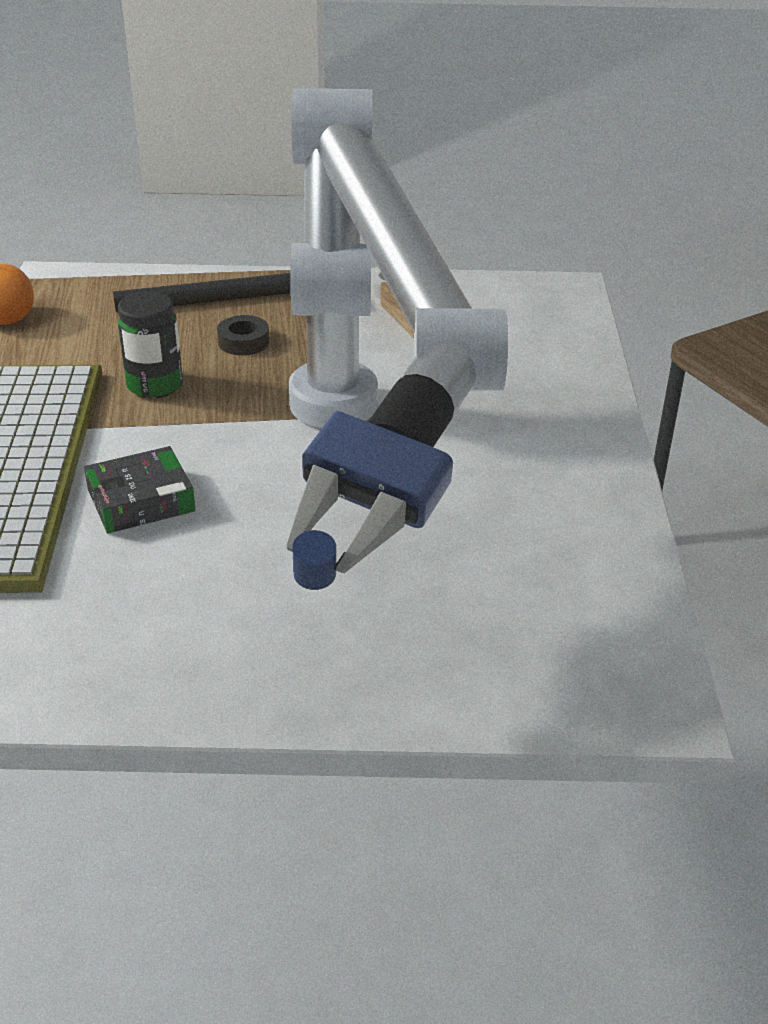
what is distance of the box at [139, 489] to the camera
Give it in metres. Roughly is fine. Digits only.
1.1

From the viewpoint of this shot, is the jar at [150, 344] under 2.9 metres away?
yes

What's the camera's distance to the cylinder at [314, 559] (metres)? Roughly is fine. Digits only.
0.9

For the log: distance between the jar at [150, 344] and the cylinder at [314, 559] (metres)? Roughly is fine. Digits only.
0.5

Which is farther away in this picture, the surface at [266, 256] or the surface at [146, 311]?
surface at [266, 256]

